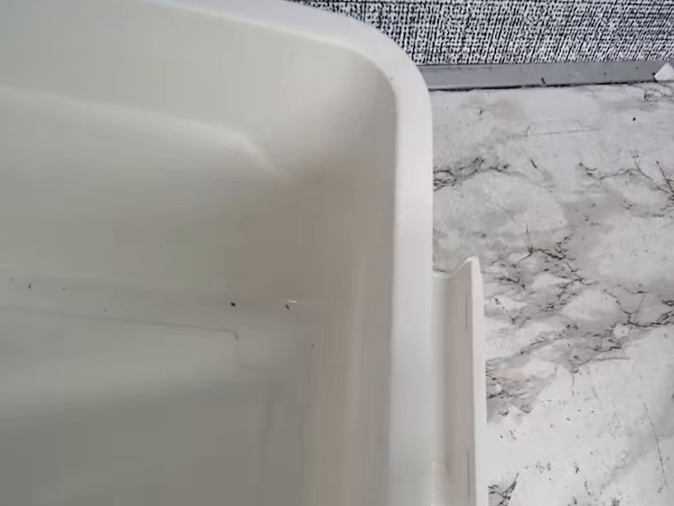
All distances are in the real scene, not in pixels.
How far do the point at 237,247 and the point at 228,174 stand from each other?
52 mm

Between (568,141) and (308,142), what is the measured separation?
273 millimetres

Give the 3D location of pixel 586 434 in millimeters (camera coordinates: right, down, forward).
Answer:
(162, 109, 324)

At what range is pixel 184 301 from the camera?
1.142ft

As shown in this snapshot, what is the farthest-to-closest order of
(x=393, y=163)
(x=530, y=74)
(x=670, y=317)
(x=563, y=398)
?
(x=530, y=74), (x=670, y=317), (x=563, y=398), (x=393, y=163)

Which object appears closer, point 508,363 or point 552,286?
point 508,363

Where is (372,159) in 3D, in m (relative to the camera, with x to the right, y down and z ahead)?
(0.016, -0.032, 0.223)

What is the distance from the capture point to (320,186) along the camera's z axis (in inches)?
10.38

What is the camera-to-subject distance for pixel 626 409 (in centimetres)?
33.3

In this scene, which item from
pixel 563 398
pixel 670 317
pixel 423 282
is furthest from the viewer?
pixel 670 317

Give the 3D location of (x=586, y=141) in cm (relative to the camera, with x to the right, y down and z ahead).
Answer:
(20.3, -8.4, 43.5)

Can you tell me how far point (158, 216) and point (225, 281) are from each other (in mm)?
55

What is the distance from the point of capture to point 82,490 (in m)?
0.297

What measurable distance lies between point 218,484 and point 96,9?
205mm

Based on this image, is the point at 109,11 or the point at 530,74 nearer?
the point at 109,11

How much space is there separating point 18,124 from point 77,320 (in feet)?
0.370

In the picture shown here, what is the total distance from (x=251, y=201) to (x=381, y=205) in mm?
97

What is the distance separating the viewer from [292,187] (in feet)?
0.882

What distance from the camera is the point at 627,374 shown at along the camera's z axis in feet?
1.132

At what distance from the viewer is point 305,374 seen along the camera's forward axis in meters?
0.332

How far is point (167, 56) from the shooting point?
0.749 feet

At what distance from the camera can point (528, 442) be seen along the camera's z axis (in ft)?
1.048

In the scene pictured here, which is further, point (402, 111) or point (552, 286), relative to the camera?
point (552, 286)
